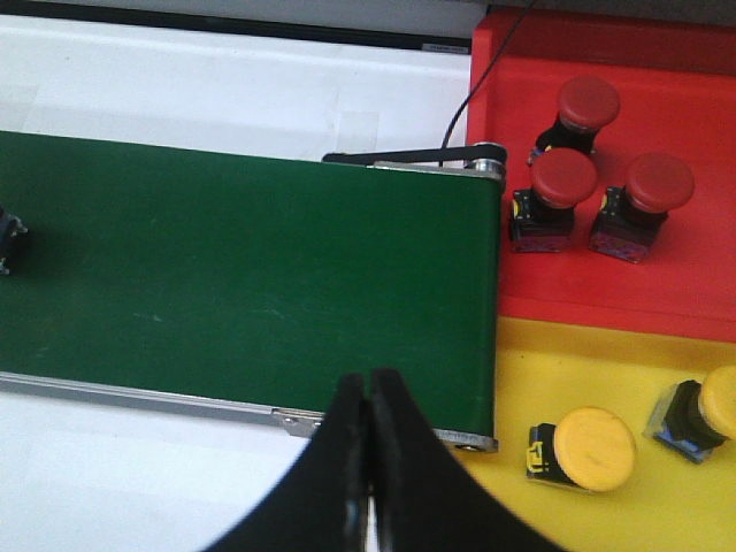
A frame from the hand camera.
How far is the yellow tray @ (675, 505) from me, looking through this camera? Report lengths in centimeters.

32.3 centimeters.

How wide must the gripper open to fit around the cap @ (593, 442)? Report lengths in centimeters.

3.7 centimeters.

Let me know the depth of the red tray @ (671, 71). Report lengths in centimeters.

45.5 centimeters.

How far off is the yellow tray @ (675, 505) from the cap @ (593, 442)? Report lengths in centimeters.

10.3 centimeters.

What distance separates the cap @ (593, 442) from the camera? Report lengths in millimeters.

267 millimeters.

